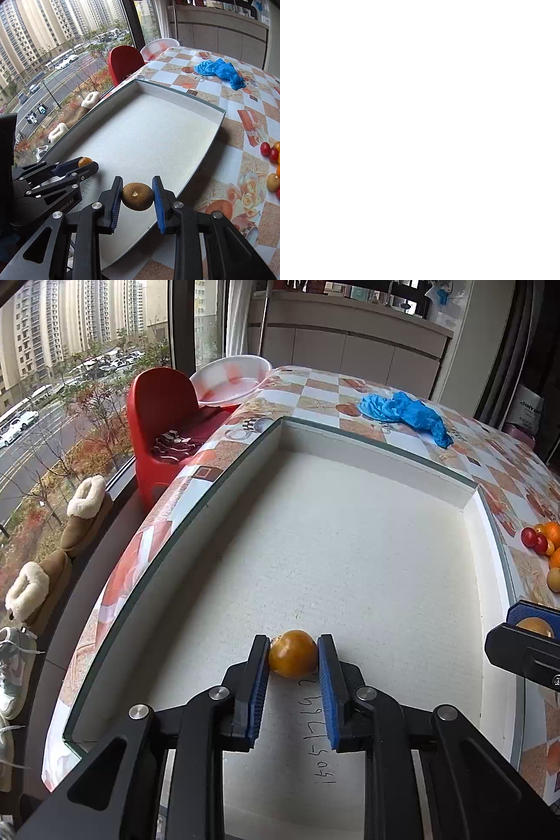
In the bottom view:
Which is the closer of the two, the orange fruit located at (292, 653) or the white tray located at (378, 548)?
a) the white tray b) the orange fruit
b
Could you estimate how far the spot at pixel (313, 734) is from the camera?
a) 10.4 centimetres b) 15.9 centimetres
a
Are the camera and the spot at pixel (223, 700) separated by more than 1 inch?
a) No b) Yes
b
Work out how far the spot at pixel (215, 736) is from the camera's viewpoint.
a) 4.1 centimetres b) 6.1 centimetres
b
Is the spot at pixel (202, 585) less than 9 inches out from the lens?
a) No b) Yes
b
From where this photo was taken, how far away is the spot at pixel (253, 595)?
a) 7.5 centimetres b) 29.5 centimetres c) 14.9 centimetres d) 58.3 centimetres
c
